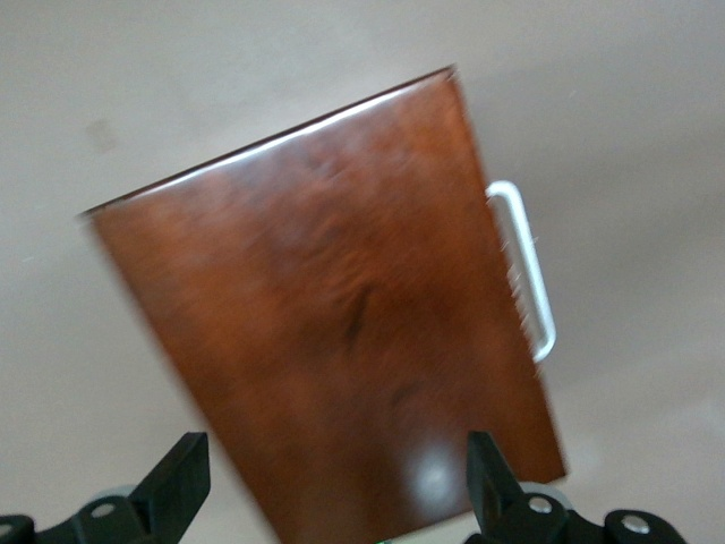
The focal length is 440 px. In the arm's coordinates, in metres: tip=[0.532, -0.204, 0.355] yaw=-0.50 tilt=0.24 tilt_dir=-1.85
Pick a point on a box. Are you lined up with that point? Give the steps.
Box: at (340, 340)
Going straight down, the gripper lands at: (339, 298)
Offset right in the image ~ -0.001 m
Offset up in the image ~ -0.032 m
Image right, in the arm's axes = (cos(yaw), sin(yaw)) = (cos(-0.50), sin(-0.50)) = (0.878, -0.479)
Image up, in the arm's axes = (-sin(yaw), cos(yaw)) = (0.479, 0.878)
Move = offset right * image right + offset up * image up = -0.001 * (0.878, -0.479) + (-0.032) * (0.479, 0.878) = (-0.016, -0.028) m
Goal = tip + move = (0.532, -0.204) + (-0.016, -0.028) = (0.516, -0.232) m
Length of the move = sqrt((-0.016)**2 + (-0.028)**2) = 0.032 m
Lined up (within 0.02 m)? 0.032 >= 0.02, so no
